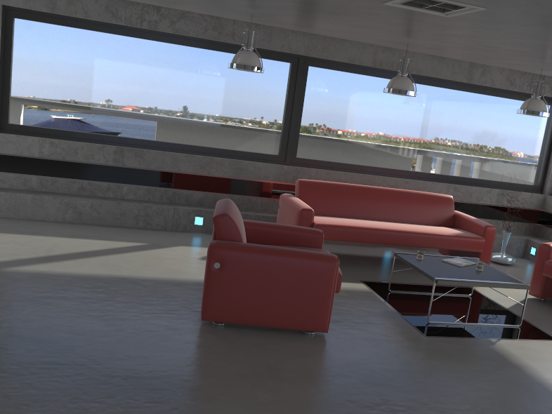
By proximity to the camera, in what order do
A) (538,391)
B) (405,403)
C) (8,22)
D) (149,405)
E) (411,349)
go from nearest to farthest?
(149,405) < (405,403) < (538,391) < (411,349) < (8,22)

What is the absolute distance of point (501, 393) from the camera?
4.32 m

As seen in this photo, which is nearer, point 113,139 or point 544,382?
point 544,382

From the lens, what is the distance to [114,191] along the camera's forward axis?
8.18m

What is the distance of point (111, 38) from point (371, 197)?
3.86 metres

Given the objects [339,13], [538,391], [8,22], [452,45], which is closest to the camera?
[538,391]

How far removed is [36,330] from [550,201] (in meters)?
7.89

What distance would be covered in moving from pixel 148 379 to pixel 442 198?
18.3 feet

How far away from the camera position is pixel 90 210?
7.85 m

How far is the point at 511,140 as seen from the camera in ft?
31.1

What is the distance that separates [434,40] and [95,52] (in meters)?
4.19

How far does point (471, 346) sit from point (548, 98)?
224 inches

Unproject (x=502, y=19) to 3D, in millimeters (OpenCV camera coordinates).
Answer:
(1711, -1419, 4674)

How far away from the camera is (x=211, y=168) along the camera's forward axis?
840cm

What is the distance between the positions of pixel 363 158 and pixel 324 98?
3.40 ft

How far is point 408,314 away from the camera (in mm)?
5852

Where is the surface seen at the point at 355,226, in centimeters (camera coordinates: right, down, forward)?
(93, 23, 721)

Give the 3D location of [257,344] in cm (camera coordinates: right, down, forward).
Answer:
(-14, 103, 467)

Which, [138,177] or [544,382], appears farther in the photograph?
[138,177]

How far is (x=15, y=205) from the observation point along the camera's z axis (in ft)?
25.1

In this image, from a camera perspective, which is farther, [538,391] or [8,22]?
[8,22]

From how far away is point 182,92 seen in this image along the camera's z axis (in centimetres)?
829

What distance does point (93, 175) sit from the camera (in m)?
8.09
